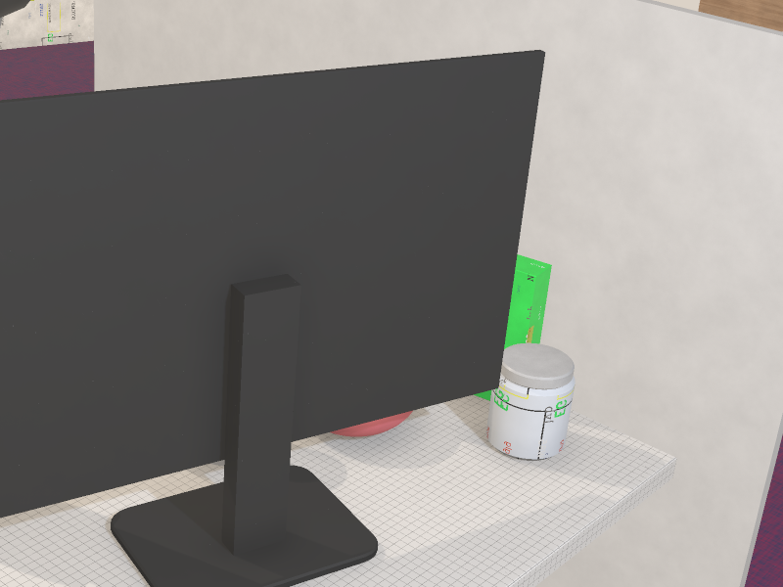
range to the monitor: 1.1 m.
